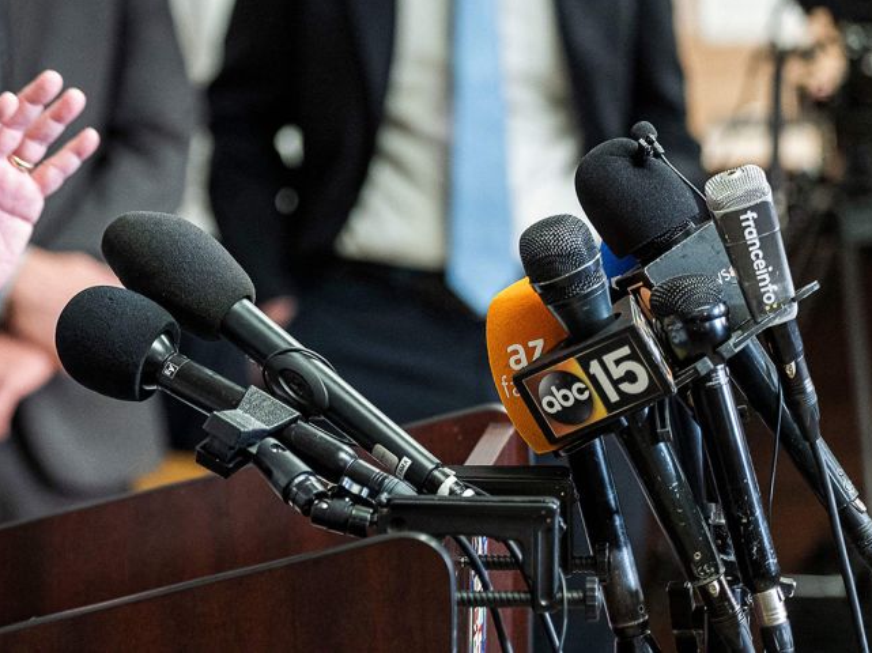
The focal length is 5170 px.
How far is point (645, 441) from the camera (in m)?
3.63
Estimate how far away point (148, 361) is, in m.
3.88
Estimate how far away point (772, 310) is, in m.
3.68
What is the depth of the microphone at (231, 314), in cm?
387.7
